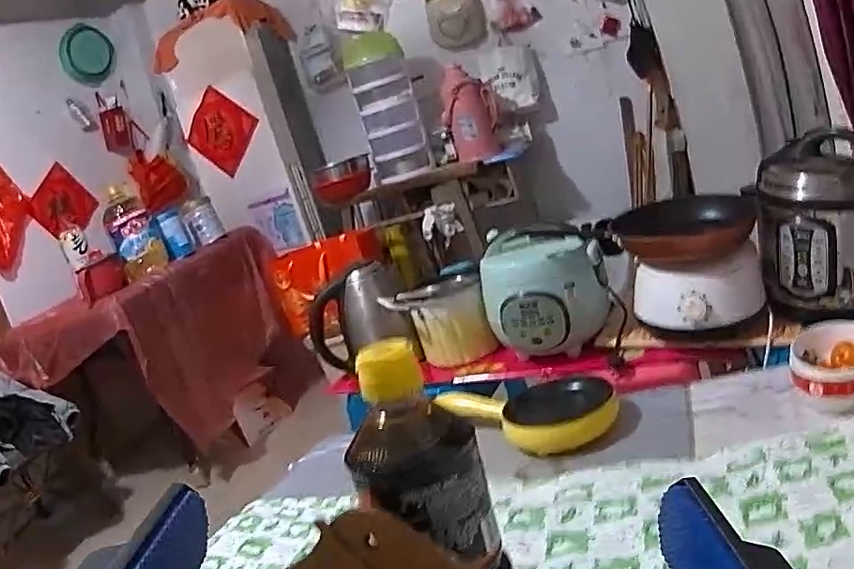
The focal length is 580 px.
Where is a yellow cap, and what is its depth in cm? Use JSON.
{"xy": [388, 372], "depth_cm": 30.1}
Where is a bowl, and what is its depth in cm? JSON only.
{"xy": [846, 389], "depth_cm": 51.4}
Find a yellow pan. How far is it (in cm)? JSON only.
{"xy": [565, 414], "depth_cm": 69.4}
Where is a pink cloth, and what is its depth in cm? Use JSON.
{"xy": [205, 330], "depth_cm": 191.5}
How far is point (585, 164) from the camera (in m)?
2.354
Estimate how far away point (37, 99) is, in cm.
220.8
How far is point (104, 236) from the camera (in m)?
1.750
